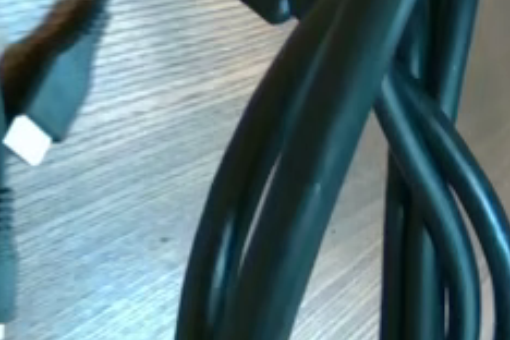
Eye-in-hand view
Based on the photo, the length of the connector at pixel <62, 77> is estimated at 5.2 cm.
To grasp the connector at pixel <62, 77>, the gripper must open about 1.7 cm.
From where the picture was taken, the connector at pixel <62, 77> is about 20.4 cm away.
